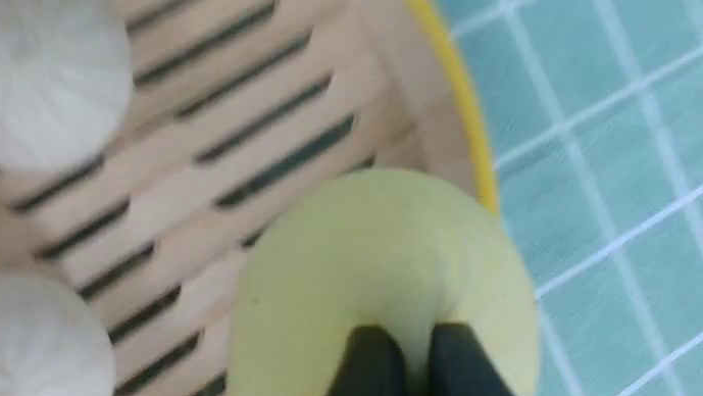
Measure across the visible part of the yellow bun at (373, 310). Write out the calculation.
Physical span ≈ 4.2 cm
Opposite edges: (231, 355), (523, 264)
Span in the image = √((523 − 231)² + (355 − 264)²) = 306 px
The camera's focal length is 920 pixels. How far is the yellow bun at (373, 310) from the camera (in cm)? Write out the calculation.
Distance = focal length × physical span ÷ span in the image = 920 × 4.2 ÷ 306 = 12.6 cm
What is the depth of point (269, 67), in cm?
26.7
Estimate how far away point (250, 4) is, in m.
0.27
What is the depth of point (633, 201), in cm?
33.8
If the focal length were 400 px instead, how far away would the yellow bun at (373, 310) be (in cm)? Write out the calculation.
Distance = focal length × physical span ÷ span in the image = 400 × 4.2 ÷ 306 = 5.5 cm
